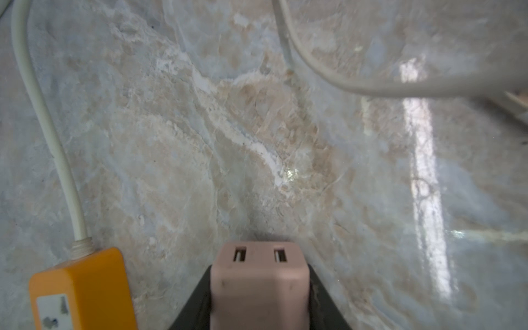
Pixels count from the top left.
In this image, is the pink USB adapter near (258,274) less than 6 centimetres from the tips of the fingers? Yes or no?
yes
